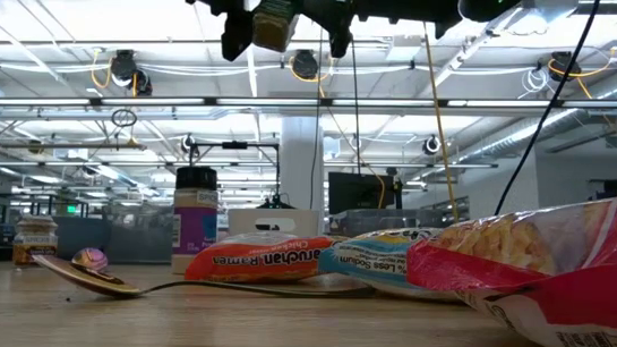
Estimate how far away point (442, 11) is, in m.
0.470
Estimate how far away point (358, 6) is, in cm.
48.7
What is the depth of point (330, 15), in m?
0.482
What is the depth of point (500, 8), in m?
0.464
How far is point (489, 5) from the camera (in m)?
0.449
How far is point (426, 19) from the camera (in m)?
0.486
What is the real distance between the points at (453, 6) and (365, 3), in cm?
11.2
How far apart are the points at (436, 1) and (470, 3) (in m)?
0.044
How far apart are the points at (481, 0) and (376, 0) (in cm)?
12.4
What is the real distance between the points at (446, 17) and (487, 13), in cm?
5.0
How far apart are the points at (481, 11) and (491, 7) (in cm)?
1.2
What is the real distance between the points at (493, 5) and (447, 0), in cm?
5.2
